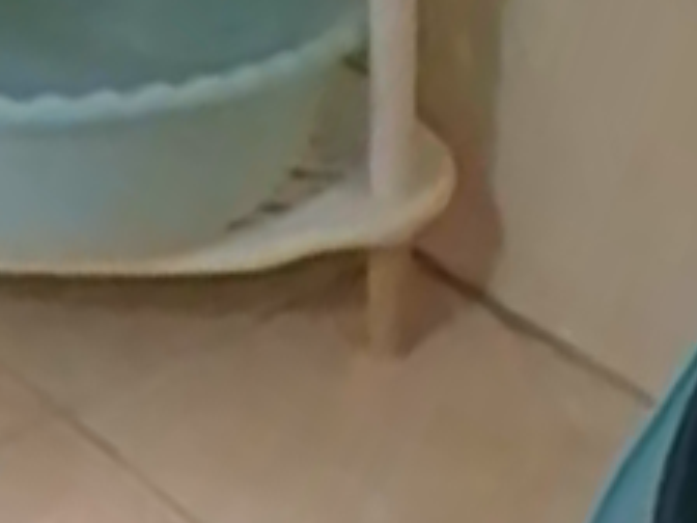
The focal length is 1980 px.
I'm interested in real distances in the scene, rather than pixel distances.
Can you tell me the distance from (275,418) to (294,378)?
0.105 feet

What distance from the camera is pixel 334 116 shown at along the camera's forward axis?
1227 mm

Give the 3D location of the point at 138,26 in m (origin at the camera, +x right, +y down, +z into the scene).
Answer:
(-0.135, -0.151, 1.290)

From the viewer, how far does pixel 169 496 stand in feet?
3.84

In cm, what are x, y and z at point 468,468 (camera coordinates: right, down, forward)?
(6.9, 11.9, 113.5)

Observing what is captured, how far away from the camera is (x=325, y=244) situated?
3.896 feet

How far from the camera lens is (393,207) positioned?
1.19 m

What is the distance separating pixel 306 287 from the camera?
125.1cm

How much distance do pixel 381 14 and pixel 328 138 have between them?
0.382 ft

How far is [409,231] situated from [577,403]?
0.478 feet

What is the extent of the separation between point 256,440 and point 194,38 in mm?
260

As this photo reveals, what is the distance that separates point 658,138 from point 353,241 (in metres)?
0.19

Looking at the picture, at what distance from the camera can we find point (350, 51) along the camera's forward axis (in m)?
1.17

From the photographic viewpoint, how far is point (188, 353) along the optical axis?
125.5 cm

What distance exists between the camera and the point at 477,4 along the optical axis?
3.902 feet

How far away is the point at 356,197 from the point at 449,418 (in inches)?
5.61

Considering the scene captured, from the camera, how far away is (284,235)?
1193mm

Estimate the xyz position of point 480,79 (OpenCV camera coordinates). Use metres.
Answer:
(0.081, -0.111, 1.215)
